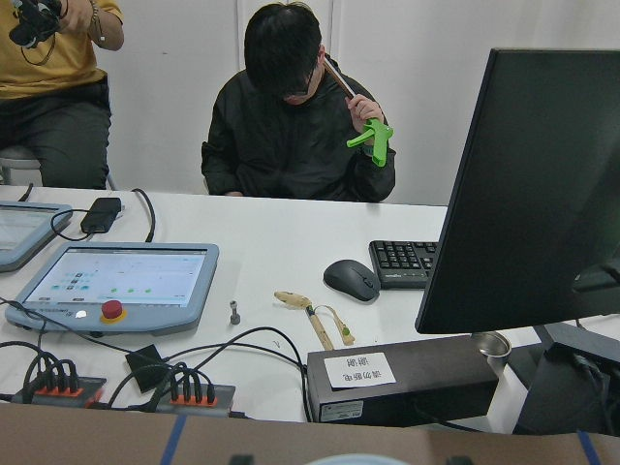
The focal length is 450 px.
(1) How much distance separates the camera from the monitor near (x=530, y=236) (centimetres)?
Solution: 45.1 centimetres
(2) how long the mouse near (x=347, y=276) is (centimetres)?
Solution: 10.0 centimetres
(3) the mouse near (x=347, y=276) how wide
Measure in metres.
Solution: 0.061 metres
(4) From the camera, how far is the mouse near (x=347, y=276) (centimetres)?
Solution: 78.6 centimetres
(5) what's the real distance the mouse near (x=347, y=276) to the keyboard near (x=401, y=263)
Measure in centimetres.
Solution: 12.1 centimetres
